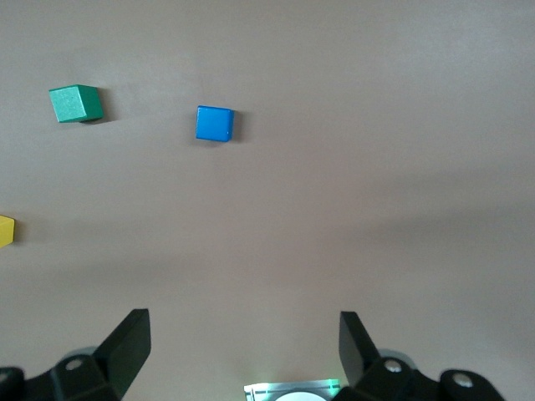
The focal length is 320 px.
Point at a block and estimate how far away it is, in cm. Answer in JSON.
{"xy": [75, 102], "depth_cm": 48.5}
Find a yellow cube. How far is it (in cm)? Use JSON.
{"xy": [6, 223], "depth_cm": 57.7}
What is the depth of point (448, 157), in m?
0.532
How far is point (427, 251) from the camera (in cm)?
57.4
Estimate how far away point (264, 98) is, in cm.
52.2
